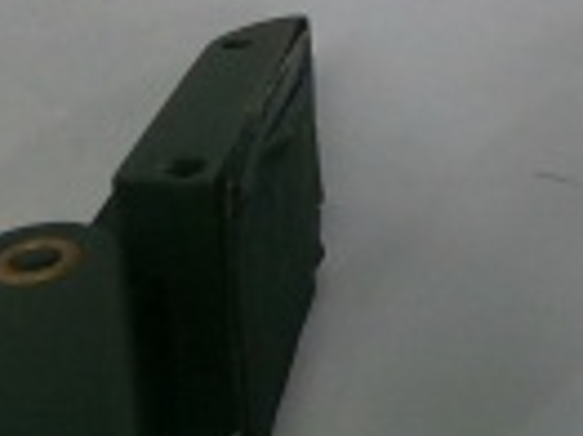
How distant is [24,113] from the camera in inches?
4.48

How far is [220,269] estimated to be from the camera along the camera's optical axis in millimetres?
75

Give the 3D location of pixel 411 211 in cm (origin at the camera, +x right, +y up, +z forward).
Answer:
(1.4, 0.1, 11.2)

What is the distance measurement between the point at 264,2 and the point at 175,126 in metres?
0.040

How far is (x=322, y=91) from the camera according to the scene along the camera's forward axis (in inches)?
4.50

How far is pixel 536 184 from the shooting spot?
113mm

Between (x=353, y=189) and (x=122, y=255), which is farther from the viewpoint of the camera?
(x=353, y=189)

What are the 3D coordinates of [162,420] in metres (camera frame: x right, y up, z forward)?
(-0.009, -0.015, 0.080)

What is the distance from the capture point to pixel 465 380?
109 mm

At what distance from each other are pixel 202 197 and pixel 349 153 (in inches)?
1.68

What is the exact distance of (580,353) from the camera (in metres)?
0.110

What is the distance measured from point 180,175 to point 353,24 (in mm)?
47

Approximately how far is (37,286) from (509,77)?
65 mm

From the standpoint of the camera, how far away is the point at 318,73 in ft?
0.376

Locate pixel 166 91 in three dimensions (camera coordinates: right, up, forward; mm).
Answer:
(-14, 15, 114)

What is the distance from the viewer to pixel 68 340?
0.067m

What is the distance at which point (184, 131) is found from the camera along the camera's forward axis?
3.14 inches

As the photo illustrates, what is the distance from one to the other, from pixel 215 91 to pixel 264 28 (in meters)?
0.014
